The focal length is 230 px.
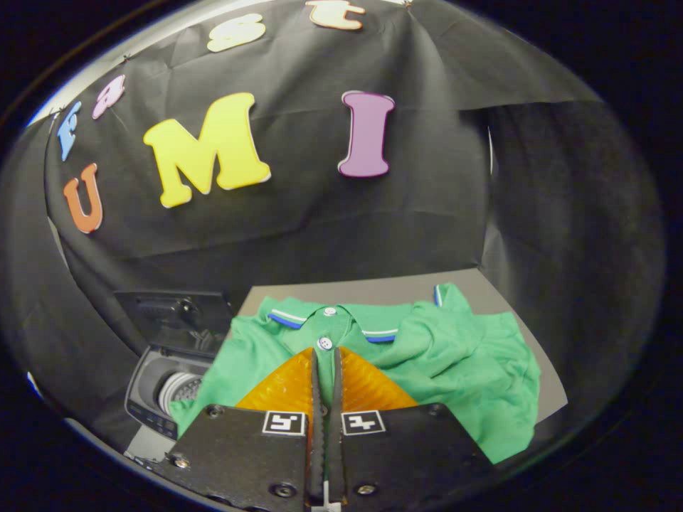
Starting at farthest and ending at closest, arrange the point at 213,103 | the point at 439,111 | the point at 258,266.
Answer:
the point at 258,266, the point at 439,111, the point at 213,103

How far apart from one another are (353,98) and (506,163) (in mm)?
450

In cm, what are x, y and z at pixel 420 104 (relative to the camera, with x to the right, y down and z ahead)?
(22.7, -47.9, 46.7)

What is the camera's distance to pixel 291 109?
0.452 metres

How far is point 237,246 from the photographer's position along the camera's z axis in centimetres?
64.2

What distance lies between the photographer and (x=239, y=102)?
0.407 m

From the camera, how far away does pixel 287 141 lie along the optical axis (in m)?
0.501

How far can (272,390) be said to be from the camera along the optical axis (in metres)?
0.089

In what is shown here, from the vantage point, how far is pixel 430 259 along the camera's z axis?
27.66 inches

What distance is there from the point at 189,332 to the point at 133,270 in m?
0.567

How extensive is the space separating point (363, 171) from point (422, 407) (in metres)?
0.612

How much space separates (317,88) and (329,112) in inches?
3.59

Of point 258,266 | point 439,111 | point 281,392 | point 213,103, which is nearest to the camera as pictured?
point 281,392

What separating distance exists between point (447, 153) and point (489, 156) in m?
0.137

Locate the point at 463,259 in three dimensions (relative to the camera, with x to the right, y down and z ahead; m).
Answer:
(0.395, 0.011, 0.667)

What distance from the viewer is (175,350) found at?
1.352ft

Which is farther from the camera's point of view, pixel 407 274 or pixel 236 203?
pixel 407 274

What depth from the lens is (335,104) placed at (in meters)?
0.463

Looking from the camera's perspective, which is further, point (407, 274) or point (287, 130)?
point (407, 274)

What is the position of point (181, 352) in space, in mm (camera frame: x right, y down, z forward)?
(-392, 275, 414)

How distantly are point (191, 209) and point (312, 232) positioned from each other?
374 millimetres

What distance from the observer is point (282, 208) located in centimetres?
60.4

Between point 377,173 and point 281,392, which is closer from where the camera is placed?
point 281,392
